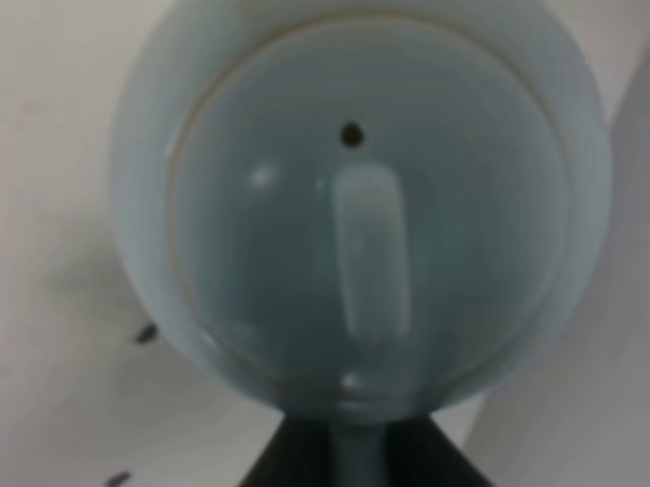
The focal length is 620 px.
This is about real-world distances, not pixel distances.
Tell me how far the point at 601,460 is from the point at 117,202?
11.33 inches

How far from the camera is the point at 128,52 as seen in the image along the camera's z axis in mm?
152

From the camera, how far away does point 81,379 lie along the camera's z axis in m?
0.202

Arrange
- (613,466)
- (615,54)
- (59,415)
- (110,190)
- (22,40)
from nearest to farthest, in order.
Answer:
(22,40) < (110,190) < (59,415) < (615,54) < (613,466)

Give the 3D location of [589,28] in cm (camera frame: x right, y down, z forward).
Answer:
(9.6, -8.0, 23.0)

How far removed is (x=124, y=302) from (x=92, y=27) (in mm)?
84

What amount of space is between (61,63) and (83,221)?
44 millimetres

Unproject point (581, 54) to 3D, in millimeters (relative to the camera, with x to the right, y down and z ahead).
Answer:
(92, -69, 226)

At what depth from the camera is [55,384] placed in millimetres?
198

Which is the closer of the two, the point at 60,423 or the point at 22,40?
the point at 22,40

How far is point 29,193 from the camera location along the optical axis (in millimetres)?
160

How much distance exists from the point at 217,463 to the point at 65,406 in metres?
0.084

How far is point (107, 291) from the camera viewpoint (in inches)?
7.41

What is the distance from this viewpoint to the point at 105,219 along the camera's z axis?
0.175 m

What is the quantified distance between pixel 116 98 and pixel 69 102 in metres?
0.011

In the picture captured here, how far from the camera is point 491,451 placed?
369mm

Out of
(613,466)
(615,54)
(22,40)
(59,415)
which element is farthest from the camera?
(613,466)

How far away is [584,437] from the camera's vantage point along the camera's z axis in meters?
0.335

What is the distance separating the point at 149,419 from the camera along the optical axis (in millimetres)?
230

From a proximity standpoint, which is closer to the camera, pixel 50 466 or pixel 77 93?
pixel 77 93

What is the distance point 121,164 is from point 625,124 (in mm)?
220

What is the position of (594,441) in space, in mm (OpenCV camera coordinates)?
(142, 105, 332)
